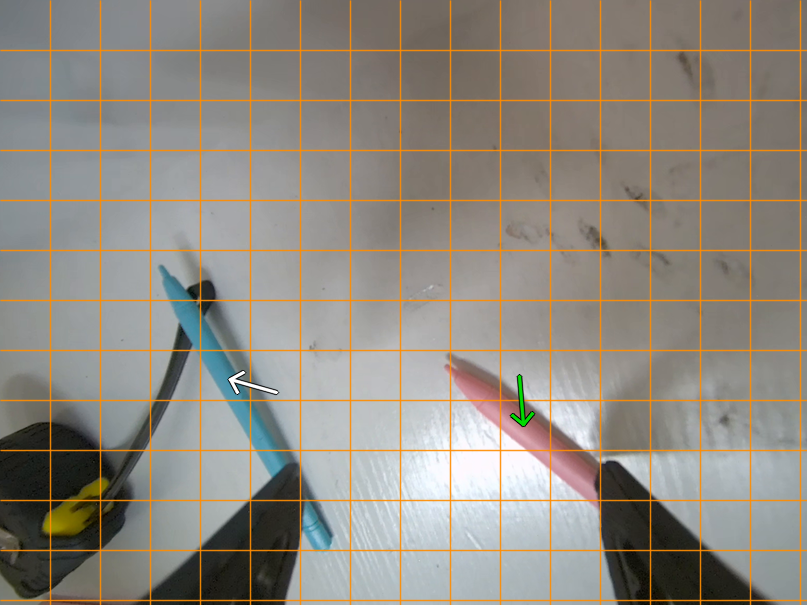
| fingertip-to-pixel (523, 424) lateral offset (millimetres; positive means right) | 23 |
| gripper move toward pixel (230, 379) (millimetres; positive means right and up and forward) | [-77, 4, 36] |
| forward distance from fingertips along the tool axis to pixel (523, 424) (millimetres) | 14 |
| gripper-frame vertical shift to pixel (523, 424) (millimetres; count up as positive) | 7 |
